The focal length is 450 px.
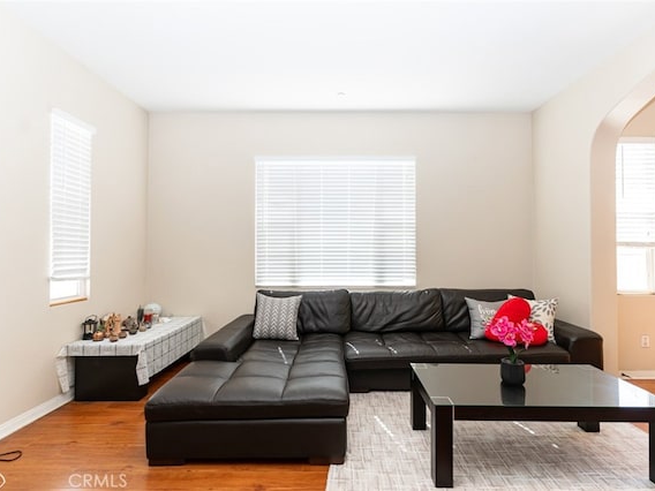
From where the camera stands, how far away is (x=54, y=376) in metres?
3.64

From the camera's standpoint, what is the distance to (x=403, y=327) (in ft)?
14.9

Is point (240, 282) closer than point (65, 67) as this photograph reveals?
No

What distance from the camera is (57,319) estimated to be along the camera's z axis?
3.63 m

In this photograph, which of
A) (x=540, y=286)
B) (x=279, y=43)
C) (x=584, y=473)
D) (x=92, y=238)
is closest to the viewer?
(x=584, y=473)

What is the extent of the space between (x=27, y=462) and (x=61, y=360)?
1.09m

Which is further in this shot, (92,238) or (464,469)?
(92,238)

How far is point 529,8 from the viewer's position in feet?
9.69

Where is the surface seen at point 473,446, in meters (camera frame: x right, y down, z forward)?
(0.92, 1.27, 2.83)

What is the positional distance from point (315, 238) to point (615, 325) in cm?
307

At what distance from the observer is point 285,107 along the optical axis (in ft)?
16.4

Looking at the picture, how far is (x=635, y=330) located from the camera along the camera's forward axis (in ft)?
14.5

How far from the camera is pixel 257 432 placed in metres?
2.60

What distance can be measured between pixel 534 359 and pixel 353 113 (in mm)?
3164

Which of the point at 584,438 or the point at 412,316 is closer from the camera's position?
the point at 584,438

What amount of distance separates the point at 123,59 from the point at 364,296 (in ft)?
10.1

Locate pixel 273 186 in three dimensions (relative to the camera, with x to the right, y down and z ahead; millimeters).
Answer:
(-611, -679, 5207)

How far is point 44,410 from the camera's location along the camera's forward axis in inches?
138

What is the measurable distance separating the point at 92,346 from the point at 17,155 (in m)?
1.56

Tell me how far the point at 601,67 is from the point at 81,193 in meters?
4.61

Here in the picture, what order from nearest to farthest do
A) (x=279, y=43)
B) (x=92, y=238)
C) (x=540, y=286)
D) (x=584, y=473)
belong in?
(x=584, y=473)
(x=279, y=43)
(x=92, y=238)
(x=540, y=286)

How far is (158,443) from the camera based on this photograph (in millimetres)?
2607

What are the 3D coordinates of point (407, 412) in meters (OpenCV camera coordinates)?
(0.61, 1.27, 3.44)
